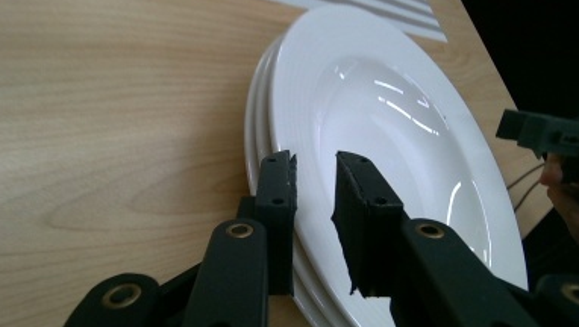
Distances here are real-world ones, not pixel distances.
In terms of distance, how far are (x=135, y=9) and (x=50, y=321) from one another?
0.146m

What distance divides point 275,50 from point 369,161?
0.081 meters

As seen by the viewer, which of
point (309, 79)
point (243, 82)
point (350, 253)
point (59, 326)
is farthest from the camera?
point (243, 82)

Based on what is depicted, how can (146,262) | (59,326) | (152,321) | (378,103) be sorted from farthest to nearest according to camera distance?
(378,103) → (146,262) → (59,326) → (152,321)

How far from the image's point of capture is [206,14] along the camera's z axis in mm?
198

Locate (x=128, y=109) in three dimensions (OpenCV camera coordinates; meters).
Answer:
(-0.074, -0.025, 0.148)

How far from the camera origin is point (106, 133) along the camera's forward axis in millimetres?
139

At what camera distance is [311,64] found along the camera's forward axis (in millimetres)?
165

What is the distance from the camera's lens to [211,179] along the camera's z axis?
162 millimetres

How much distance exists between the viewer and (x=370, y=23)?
0.698ft

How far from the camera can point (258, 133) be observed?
128mm

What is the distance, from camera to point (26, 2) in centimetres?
13.7

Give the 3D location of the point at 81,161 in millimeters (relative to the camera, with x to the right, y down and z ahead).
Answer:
(-83, -1, 129)

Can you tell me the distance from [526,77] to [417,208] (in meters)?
0.603

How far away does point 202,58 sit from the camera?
185 millimetres

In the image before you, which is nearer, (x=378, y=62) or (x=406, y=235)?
(x=406, y=235)

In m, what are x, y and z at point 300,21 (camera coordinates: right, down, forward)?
(0.006, -0.072, 0.167)

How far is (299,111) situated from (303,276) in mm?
67

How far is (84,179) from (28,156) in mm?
20

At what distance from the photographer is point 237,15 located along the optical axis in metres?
0.214

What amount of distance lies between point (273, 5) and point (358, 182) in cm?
20.1

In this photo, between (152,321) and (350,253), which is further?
(350,253)

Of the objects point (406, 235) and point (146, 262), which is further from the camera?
point (146, 262)
